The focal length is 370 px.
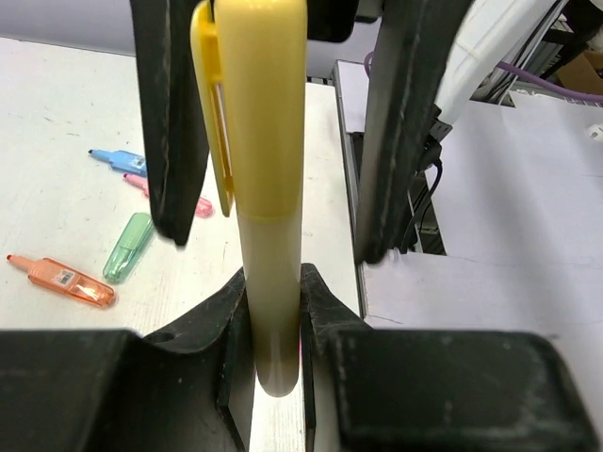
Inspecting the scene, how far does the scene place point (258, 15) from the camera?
5.2 centimetres

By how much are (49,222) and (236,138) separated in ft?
1.415

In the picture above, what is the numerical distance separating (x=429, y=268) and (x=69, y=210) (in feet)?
1.434

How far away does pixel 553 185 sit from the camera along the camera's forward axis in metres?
0.609

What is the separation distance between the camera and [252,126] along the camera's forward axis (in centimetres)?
6.2

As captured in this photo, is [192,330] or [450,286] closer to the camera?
[192,330]

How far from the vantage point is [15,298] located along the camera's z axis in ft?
1.172

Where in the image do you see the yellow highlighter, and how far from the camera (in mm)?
(268, 141), 64 mm

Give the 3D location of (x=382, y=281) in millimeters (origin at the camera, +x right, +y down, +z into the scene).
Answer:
(106, 62, 442)

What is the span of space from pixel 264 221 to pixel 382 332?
45 mm

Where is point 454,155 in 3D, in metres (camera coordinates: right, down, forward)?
(0.262, -0.120, 0.601)

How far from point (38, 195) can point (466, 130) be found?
0.652 metres

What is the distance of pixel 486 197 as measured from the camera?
562 mm

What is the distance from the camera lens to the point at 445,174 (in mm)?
573

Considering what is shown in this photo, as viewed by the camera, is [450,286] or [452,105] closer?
[452,105]

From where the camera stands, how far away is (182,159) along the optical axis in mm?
77

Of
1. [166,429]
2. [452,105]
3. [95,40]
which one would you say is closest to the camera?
[166,429]

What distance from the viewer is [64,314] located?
0.357 metres
